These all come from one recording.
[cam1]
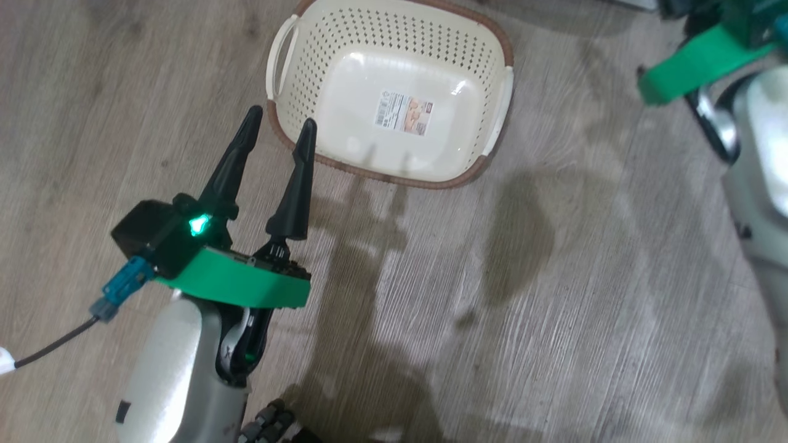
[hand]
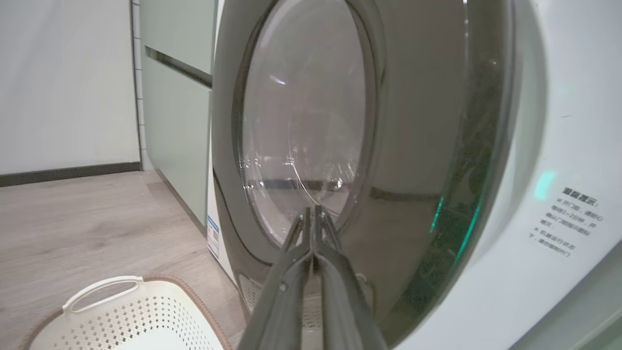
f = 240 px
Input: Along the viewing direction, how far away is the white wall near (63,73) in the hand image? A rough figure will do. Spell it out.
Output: seventy-two centimetres
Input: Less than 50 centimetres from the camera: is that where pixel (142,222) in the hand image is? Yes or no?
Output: no
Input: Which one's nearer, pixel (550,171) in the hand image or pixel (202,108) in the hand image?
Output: pixel (550,171) in the hand image
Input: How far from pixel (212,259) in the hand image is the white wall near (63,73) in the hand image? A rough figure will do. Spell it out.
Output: seventy-seven centimetres
